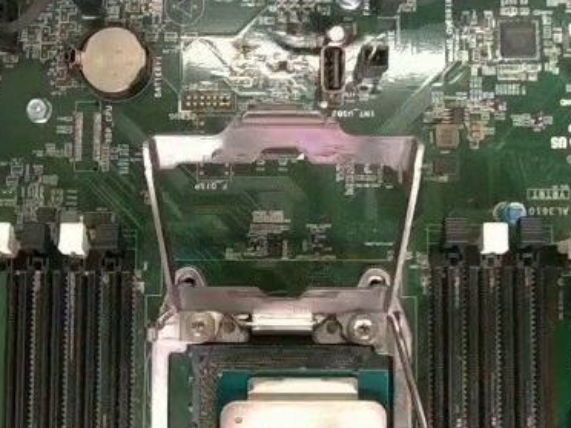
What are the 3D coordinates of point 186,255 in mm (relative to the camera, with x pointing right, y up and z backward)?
(-30, -12, -181)

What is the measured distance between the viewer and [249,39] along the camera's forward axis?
0.19 metres

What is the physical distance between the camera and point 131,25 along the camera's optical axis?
0.19 m

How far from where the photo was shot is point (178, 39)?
18.6 centimetres

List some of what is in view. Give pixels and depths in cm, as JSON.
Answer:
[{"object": "cpu cover", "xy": [241, 148], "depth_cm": 18.2}]

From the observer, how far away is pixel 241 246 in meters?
0.18

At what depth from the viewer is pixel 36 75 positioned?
0.18 metres

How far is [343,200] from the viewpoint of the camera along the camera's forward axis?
183mm

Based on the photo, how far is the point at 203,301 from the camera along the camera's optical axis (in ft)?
0.58

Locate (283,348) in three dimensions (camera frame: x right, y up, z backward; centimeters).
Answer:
(-0.1, -3.7, -16.5)

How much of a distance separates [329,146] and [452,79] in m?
0.04

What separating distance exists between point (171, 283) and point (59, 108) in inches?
2.58

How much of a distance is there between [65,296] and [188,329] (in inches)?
1.48

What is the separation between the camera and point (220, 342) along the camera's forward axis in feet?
0.57
